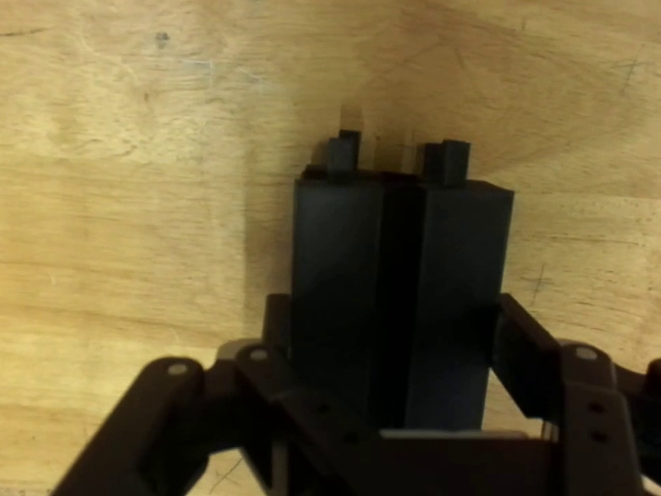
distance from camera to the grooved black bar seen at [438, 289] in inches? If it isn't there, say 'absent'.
6.1
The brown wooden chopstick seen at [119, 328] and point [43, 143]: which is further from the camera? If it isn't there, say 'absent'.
absent
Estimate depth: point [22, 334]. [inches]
8.2
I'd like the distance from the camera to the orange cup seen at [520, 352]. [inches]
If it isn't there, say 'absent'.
absent
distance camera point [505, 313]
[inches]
6.1
